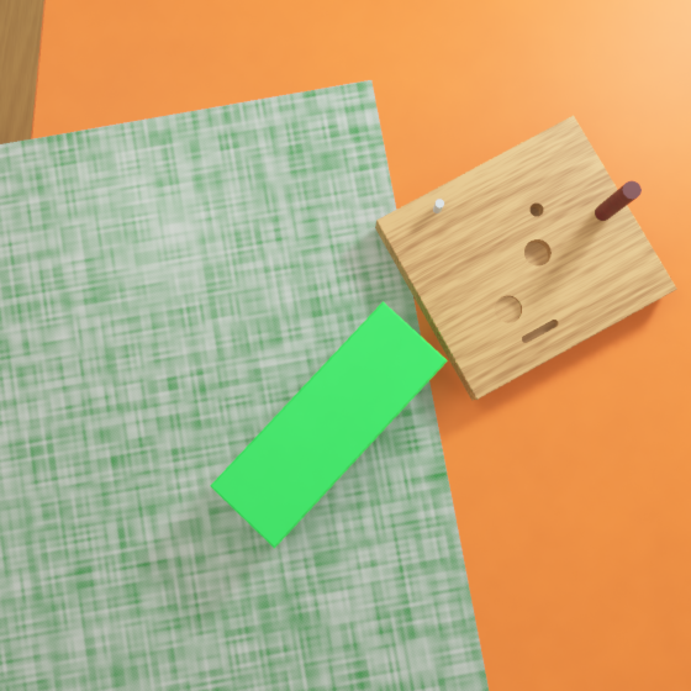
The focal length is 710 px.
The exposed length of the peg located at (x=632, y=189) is 2 inches.
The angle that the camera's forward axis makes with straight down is 6°.
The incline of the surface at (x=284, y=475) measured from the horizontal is 0°.
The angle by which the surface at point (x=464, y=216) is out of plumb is 90°.
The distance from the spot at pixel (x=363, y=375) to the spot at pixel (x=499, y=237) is 5 inches.
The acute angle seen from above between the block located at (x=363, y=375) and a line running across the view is 47°.
